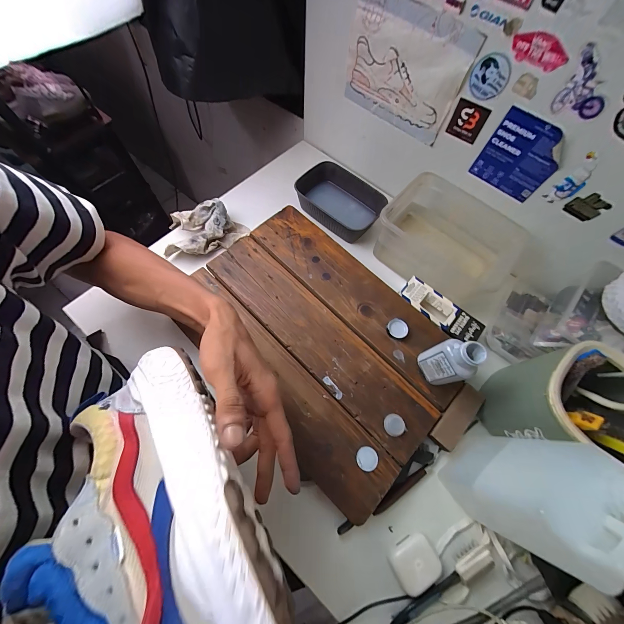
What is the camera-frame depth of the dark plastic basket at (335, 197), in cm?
52.8
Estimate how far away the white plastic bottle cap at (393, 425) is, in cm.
35.4
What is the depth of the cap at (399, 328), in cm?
40.1
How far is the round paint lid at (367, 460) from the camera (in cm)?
33.7
